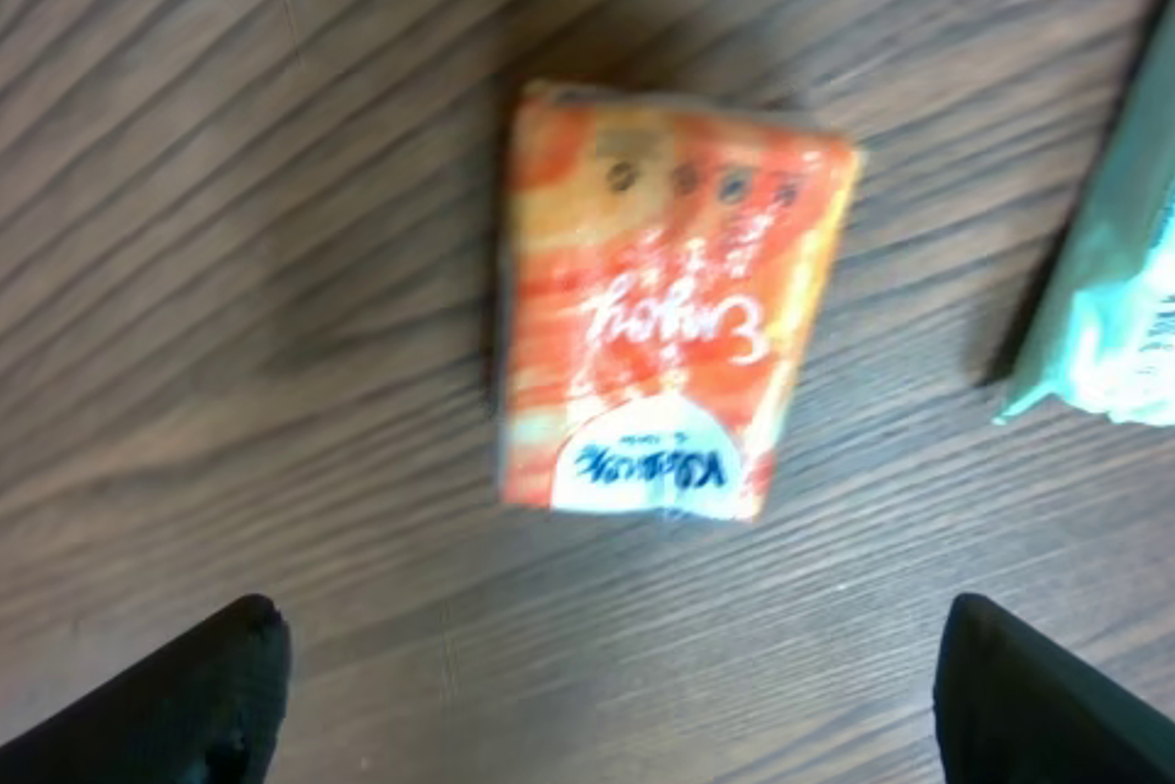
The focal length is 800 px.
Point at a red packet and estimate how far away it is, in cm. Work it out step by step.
Position in the image: (680, 199)
Endpoints: (506, 290), (809, 328)
Size in pixels = √((809 - 506)² + (328 - 290)²) = 305 px
True size ≈ 5.1 cm
Distance from the camera = focal length · true size / size in pixels = 800 · 5.1 / 305 = 13.4 cm
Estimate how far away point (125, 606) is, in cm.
19.5
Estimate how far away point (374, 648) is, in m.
0.204
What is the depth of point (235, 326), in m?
0.159
